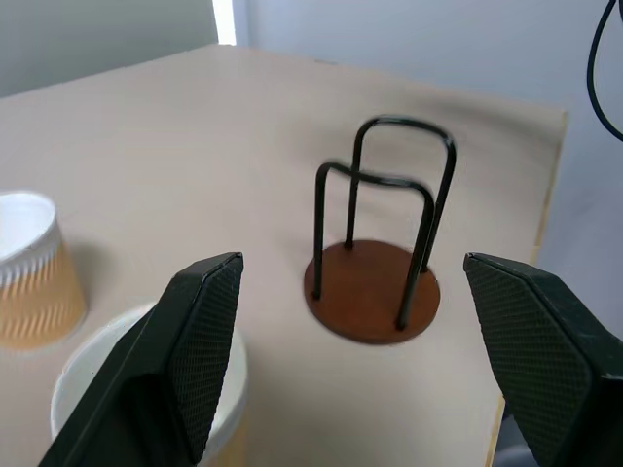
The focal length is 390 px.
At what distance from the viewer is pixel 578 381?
60 mm

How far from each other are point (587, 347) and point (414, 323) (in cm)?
20.2

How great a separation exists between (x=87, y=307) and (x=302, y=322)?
0.16 metres

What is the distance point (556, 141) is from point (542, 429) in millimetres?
522

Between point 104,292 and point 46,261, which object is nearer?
point 46,261

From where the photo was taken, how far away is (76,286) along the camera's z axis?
250 millimetres

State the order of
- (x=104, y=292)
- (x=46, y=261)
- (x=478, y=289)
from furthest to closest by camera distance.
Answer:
(x=104, y=292)
(x=46, y=261)
(x=478, y=289)

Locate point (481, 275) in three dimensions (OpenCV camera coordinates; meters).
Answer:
(0.043, 0.010, 0.096)

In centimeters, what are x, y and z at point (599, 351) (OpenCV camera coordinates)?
(4.6, 1.9, 6.0)

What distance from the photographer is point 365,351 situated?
252 mm

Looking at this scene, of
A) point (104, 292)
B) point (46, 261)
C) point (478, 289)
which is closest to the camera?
point (478, 289)

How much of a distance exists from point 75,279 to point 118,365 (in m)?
0.22

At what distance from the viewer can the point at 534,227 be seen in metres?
0.35

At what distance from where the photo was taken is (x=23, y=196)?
0.24 m

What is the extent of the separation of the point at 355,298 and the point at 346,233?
0.272 feet

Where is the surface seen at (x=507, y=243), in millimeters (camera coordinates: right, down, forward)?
(172, 8, 334)

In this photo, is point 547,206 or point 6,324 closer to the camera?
point 6,324

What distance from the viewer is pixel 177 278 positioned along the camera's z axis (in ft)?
0.26

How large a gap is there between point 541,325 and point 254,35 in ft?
3.63

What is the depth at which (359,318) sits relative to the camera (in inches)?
10.23

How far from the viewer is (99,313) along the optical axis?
27.5cm

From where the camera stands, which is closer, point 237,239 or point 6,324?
point 6,324

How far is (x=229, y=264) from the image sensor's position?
9.5 centimetres
